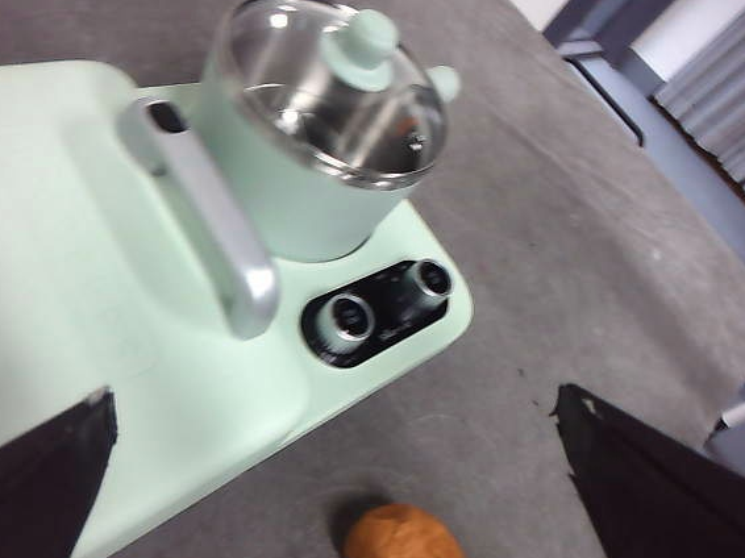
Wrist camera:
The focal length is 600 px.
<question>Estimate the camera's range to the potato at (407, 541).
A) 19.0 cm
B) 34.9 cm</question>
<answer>B) 34.9 cm</answer>
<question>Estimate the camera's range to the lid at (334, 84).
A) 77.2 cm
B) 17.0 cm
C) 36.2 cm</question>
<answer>C) 36.2 cm</answer>
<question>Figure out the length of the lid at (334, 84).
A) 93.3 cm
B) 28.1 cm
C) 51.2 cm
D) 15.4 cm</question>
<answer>D) 15.4 cm</answer>
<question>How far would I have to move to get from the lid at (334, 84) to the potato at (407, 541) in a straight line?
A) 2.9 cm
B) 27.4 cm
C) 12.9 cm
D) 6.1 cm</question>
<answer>B) 27.4 cm</answer>
